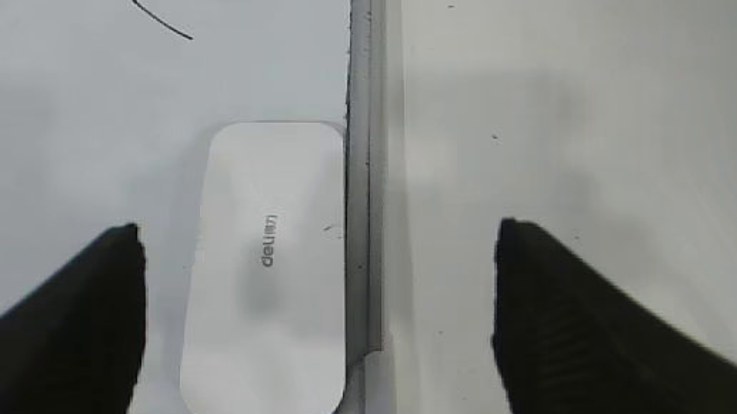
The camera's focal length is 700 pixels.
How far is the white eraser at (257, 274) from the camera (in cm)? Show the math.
True size ~ 6.0 cm
Opposite edges: (190, 274), (344, 274)
Size in the image = 344 - 190 = 154 px
Depth = focal length * true size / size in the image = 700 * 6.0 / 154 = 27.3 cm
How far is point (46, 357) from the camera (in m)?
0.08
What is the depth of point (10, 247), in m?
0.32
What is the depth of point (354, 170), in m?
0.34
